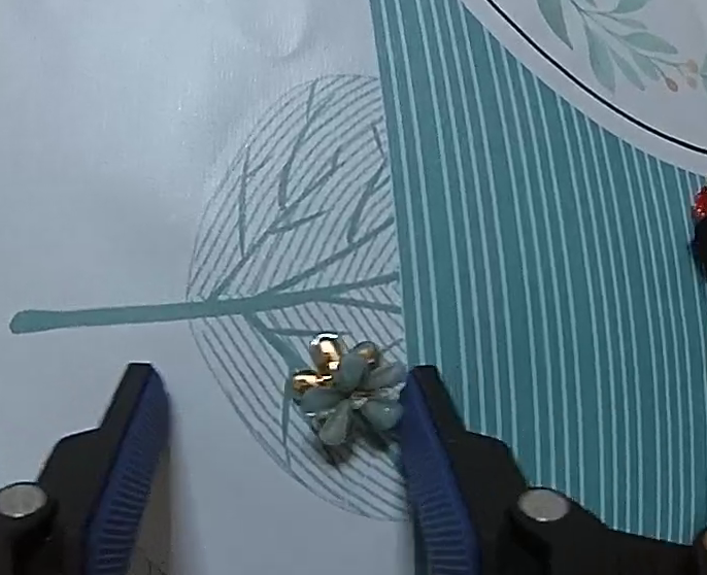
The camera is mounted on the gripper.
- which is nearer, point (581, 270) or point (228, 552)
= point (228, 552)
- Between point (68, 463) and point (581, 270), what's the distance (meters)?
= 0.118
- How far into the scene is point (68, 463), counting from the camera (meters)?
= 0.086
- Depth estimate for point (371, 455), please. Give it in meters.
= 0.132
